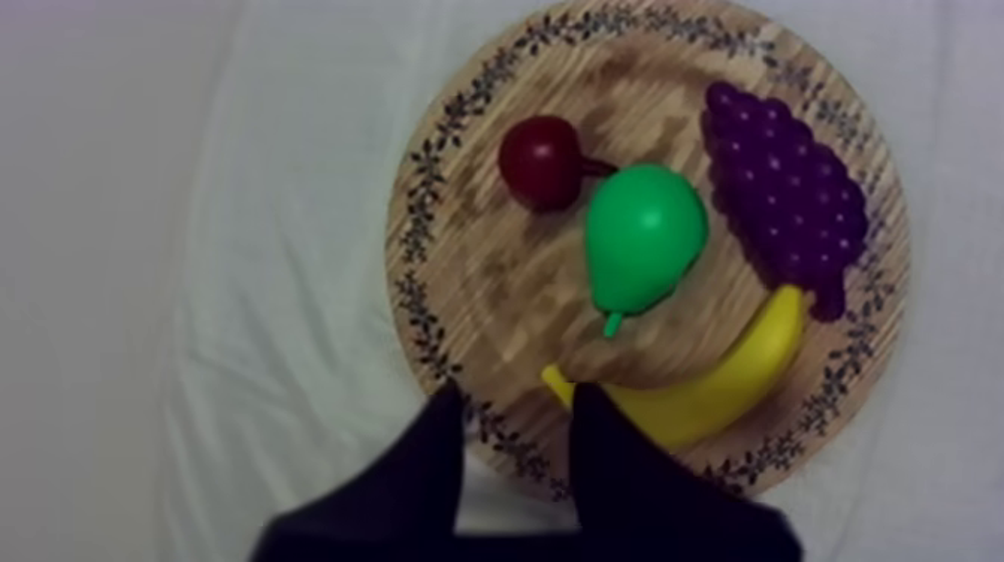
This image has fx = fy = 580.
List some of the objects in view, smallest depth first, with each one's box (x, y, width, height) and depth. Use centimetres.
1. purple grape bunch: [702, 82, 166, 239], 26.0 cm
2. green pear: [584, 164, 124, 174], 27.6 cm
3. yellow banana: [541, 285, 263, 165], 29.4 cm
4. red cherry: [498, 115, 119, 97], 31.3 cm
5. round wooden plate: [385, 0, 523, 501], 37.0 cm

